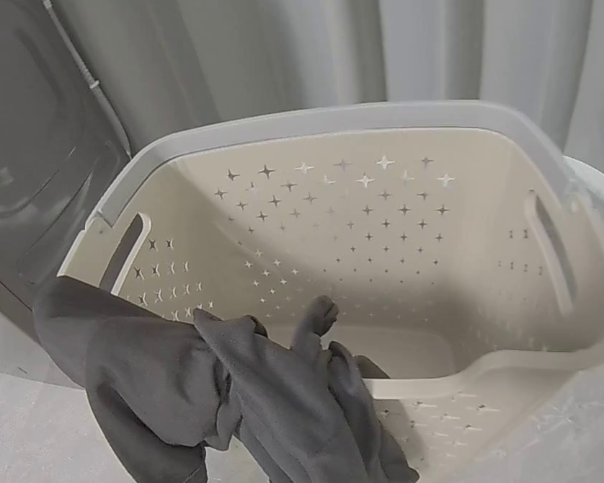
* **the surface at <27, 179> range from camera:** 418 mm.
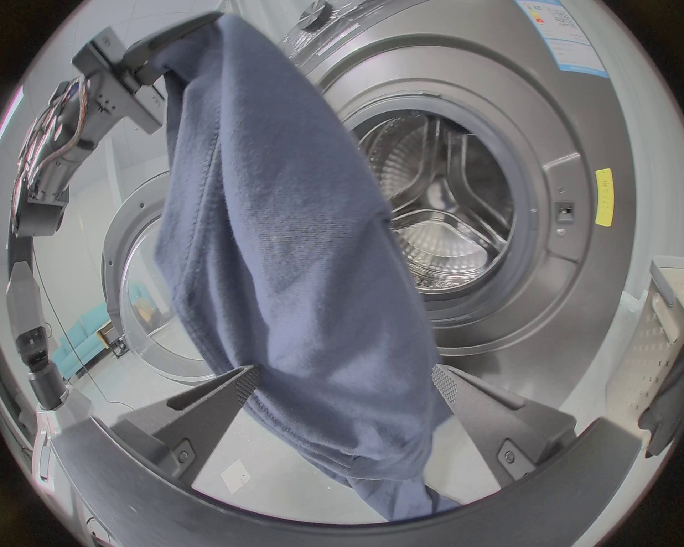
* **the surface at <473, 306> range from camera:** 214 mm.
